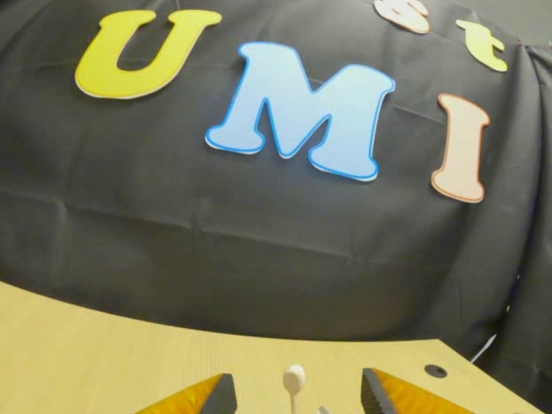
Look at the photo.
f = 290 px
Tell me the distance between the camera and the surface at (x=486, y=345).
[A] 18.8cm
[B] 147.8cm
[C] 37.4cm
[D] 74.4cm
[D]
Report the depth value at the surface at (x=469, y=161).
[A] 123.7cm
[B] 73.5cm
[B]
Estimate the distance from the camera to the surface at (x=162, y=381).
[A] 33.1cm
[B] 4.7cm
[C] 17.3cm
[D] 9.0cm
[A]
What depth does the camera see the surface at (x=58, y=217) at?
[A] 25.9cm
[B] 56.8cm
[B]
Which has the larger distance to the camera, the surface at (x=165, y=303) or the surface at (x=419, y=296)?
[A] the surface at (x=165, y=303)
[B] the surface at (x=419, y=296)
[B]
